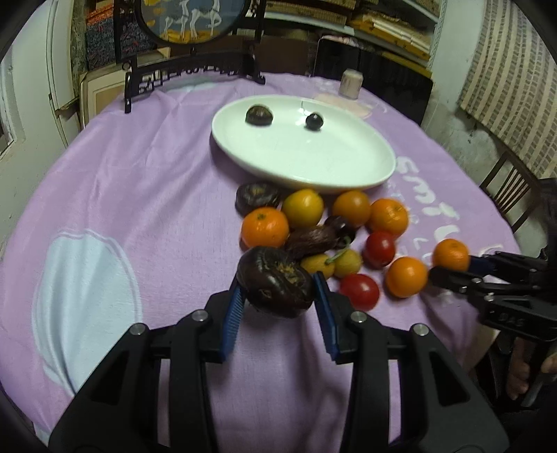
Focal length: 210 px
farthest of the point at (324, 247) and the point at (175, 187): The point at (175, 187).
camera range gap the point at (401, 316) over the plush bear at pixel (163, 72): Not found.
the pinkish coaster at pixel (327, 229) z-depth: Not in the image.
